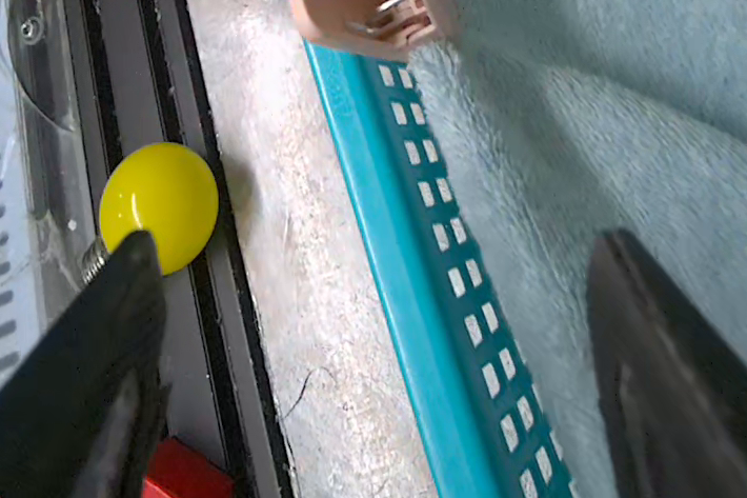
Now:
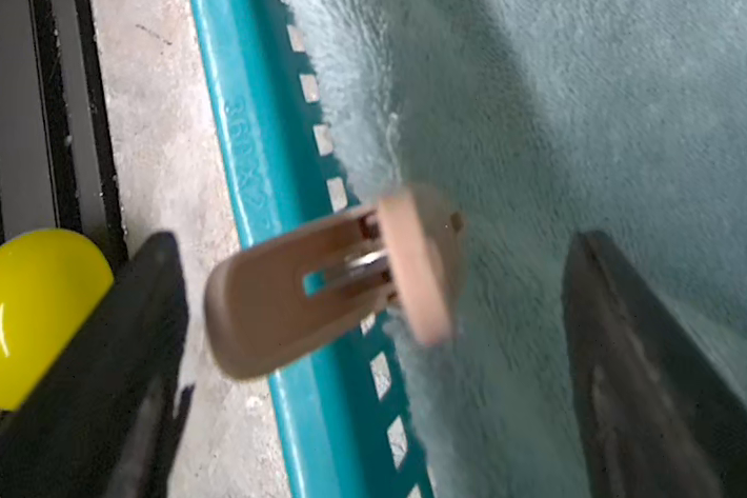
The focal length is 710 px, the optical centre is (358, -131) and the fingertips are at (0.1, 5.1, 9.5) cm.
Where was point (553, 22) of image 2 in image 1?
out of view
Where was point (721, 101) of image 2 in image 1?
out of view
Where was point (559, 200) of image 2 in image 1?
[541, 34]
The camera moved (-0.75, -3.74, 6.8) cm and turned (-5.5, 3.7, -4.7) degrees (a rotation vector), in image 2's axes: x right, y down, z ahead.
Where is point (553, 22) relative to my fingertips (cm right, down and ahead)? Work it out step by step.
Same point in image 1: out of view, so can't triangulate
Depth by eye ~ 16.6 cm
Right of the camera ~ 4.6 cm
Down from the camera ~ 3.3 cm
Offset = (right, down, depth) - fingertips = (4.6, 3.3, 16.6) - (0.1, 5.1, 9.5) = (4.5, -1.8, 7.1) cm
Between the fingers? no
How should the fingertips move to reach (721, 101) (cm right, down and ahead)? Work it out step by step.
Same point in image 1: out of view, so can't triangulate
Depth by eye ~ 16.3 cm
Right of the camera ~ 8.3 cm
Down from the camera ~ 5.0 cm
Offset = (right, down, depth) - fingertips = (8.3, 5.0, 16.3) - (0.1, 5.1, 9.5) = (8.2, -0.1, 6.8) cm
Between the fingers? no
